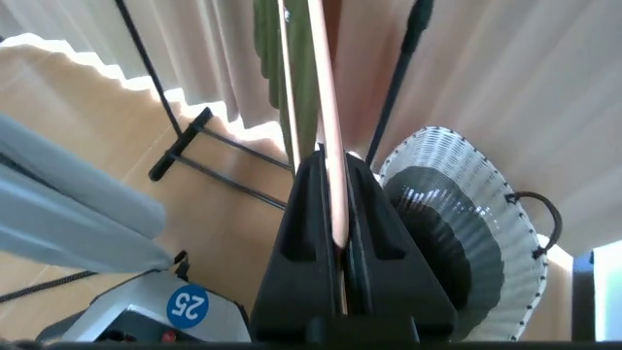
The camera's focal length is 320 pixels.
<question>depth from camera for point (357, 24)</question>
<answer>0.742 meters.</answer>
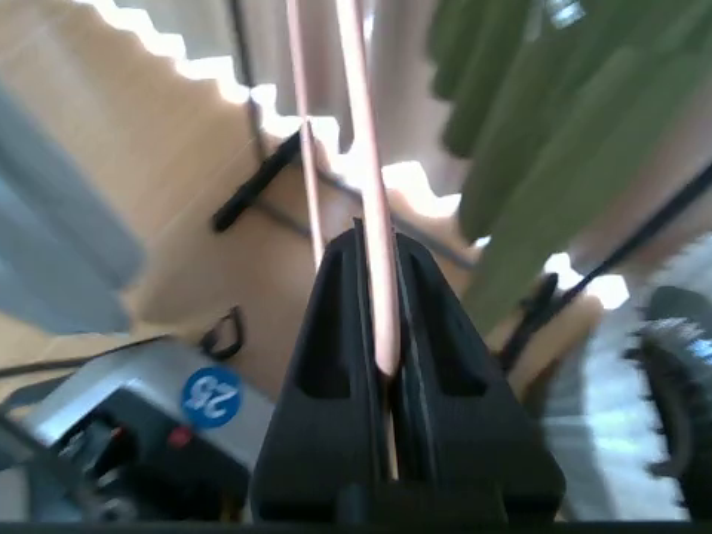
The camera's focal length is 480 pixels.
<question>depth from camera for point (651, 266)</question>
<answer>0.913 meters.</answer>
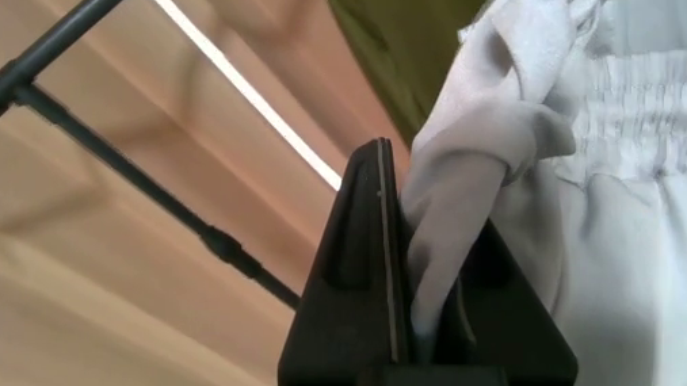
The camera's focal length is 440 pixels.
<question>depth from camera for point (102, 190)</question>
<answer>0.720 meters.</answer>
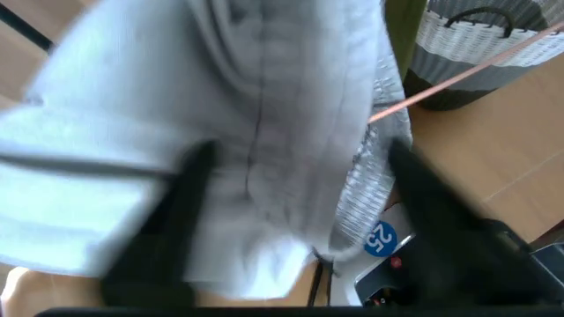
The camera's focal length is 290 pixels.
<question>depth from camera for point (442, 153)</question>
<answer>1.075 meters.</answer>
